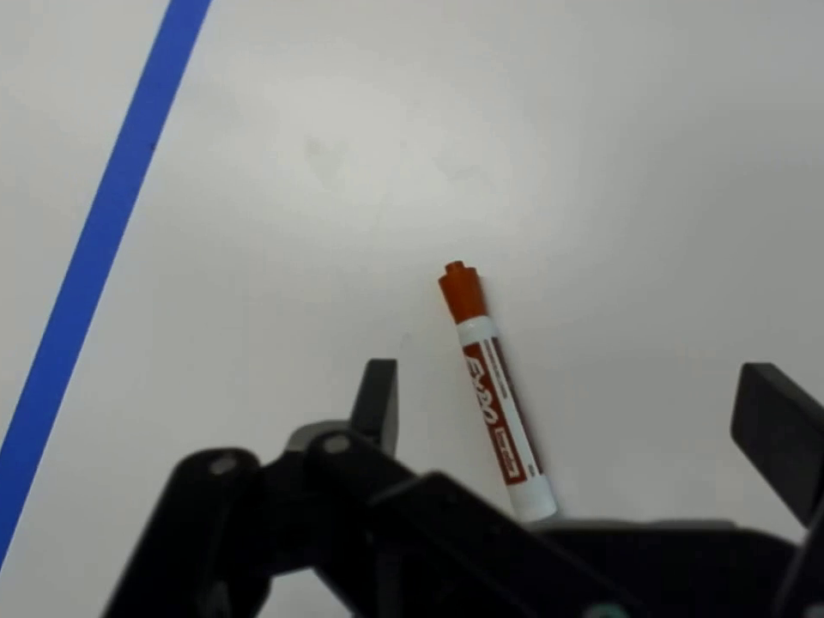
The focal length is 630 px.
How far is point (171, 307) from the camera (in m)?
0.321
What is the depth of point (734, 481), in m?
0.272
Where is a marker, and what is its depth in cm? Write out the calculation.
Position in the image: (519, 462)
Endpoints: (452, 263), (538, 518)
Apparent size = √((538 - 452)² + (518 - 263)²) = 269 px
True size ≈ 12.0 cm
Distance = focal length · true size / apparent size = 630 · 12.0 / 269 = 28.1 cm
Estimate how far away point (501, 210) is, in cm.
29.9
